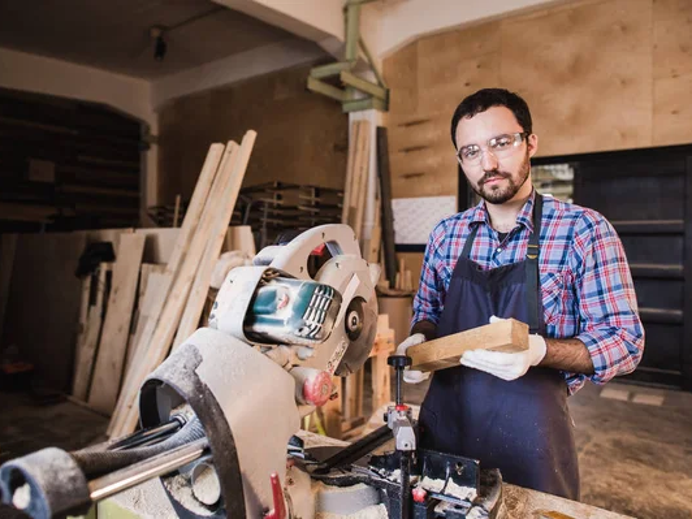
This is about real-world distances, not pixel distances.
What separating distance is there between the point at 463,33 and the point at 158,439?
5294mm

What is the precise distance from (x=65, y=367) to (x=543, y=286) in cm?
433

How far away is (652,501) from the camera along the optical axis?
8.54 feet

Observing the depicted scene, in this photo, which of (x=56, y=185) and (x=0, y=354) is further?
(x=56, y=185)

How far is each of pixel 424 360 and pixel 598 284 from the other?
0.48m

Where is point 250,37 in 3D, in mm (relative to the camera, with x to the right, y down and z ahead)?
(-1172, -2727, 6332)

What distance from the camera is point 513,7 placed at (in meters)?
4.77

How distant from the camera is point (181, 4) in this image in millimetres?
5338

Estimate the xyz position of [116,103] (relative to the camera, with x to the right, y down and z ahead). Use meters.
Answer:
(-3.36, -2.29, 7.55)

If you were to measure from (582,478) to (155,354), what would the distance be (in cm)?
254

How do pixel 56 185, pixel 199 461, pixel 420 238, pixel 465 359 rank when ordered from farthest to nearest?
pixel 56 185 → pixel 420 238 → pixel 465 359 → pixel 199 461

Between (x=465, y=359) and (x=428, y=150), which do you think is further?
(x=428, y=150)

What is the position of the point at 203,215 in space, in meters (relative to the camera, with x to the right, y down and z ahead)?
(-0.93, -0.29, 3.38)

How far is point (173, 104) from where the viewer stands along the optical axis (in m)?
7.87

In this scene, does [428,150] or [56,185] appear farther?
[56,185]

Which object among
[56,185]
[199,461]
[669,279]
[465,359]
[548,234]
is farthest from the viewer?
[56,185]

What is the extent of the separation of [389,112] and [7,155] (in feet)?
16.5

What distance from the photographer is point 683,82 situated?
13.7 ft

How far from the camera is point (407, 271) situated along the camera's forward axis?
16.8 feet

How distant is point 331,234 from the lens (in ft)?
3.62

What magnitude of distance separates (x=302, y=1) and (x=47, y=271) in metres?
3.37

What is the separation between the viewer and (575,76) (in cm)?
461

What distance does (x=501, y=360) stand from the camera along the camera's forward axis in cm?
110
